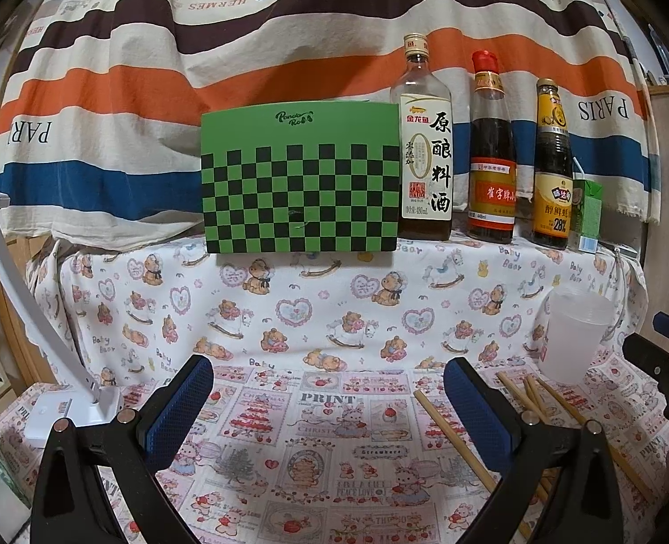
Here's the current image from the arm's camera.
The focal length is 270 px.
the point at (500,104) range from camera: 9.8 inches
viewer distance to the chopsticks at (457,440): 7.3 inches
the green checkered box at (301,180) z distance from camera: 8.5 inches
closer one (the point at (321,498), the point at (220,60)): the point at (321,498)
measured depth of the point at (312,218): 8.9 inches
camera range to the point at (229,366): 11.5 inches
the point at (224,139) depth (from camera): 7.9 inches
